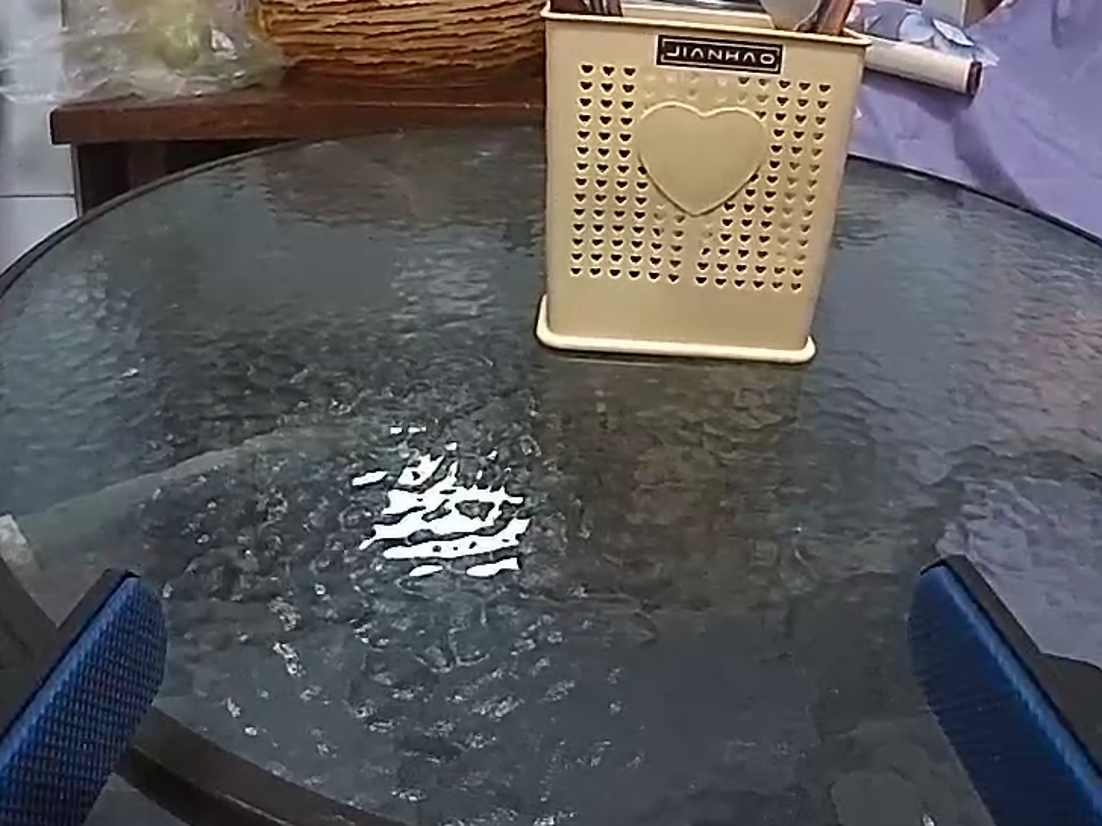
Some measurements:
Operator: Seen from the wrist camera, is moving the woven basket at (406, 12) toward the cream utensil holder at (702, 202) a move to the right or to the left?
Robot: Right
Operator: Judging by depth from the camera, is the woven basket at (406, 12) closer or farther than the cream utensil holder at (702, 202)?
Robot: Farther
Operator: Considering only the vertical axis of the image, is the cream utensil holder at (702, 202) down or up from the woven basket at (406, 12)?
Robot: Down
Operator: Is the cream utensil holder at (702, 202) thinner than 0.09 metres across?
Robot: No
